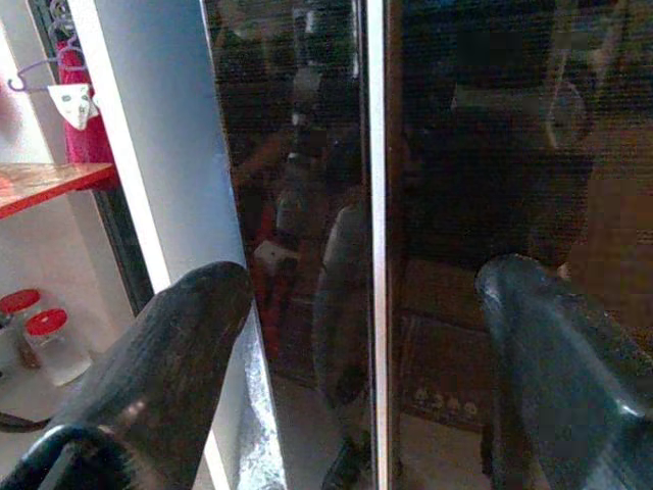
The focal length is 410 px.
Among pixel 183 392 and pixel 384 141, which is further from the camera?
pixel 384 141

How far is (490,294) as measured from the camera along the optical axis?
0.295ft

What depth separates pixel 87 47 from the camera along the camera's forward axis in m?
0.23

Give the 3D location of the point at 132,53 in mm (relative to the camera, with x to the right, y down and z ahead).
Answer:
(-113, -107, 240)

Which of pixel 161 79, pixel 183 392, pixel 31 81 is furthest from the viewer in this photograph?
pixel 31 81

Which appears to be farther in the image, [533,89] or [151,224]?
[151,224]

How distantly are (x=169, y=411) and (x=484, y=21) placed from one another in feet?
0.29

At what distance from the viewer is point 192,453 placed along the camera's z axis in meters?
0.07

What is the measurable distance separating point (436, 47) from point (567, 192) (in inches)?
1.67

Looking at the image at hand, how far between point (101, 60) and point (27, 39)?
71.8 centimetres

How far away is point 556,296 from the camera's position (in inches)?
2.90

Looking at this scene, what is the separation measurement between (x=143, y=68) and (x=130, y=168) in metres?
0.06

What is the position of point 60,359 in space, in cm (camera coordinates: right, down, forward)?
(-58.8, 27.4, 91.0)

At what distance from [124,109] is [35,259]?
0.87 m

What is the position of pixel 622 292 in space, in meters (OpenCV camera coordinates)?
(0.071, 0.013, 0.097)

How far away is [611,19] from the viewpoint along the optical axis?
0.07 m

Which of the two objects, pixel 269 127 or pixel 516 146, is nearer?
pixel 516 146

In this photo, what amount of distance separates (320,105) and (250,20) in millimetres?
26

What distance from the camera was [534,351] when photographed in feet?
0.24

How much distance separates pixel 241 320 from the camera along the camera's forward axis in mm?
93

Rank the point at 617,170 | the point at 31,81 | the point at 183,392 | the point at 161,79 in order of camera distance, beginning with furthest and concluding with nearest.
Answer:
the point at 31,81
the point at 161,79
the point at 617,170
the point at 183,392

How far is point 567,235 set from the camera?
95mm

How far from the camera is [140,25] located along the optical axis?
24.2 centimetres
